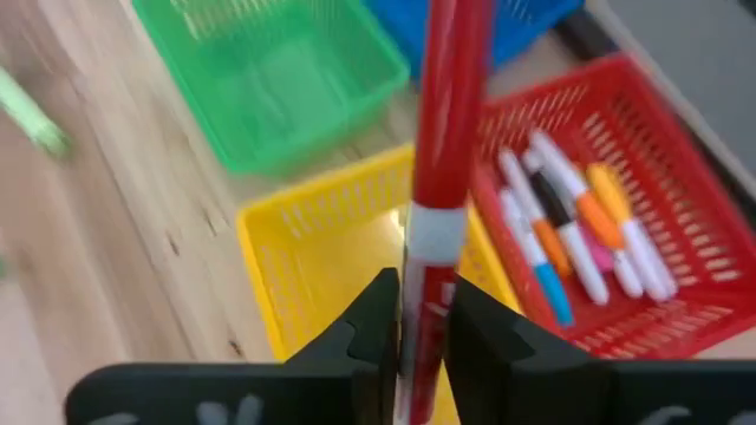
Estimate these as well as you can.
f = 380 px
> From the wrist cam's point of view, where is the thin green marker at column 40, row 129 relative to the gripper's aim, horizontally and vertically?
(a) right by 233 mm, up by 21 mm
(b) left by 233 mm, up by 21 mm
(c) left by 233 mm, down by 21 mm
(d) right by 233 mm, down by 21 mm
(b) left by 233 mm, up by 21 mm
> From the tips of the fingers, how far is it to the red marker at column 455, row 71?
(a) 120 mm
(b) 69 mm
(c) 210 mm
(b) 69 mm
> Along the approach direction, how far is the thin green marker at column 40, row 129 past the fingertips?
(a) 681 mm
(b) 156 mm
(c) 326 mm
(b) 156 mm
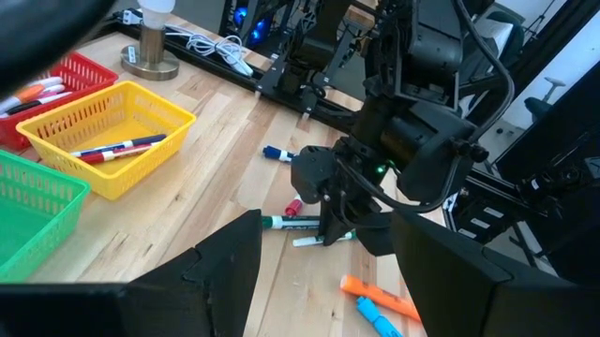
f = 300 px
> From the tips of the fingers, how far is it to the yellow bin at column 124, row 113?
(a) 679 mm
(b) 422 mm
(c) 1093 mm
(b) 422 mm
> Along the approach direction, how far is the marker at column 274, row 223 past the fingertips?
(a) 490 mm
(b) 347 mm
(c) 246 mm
(c) 246 mm
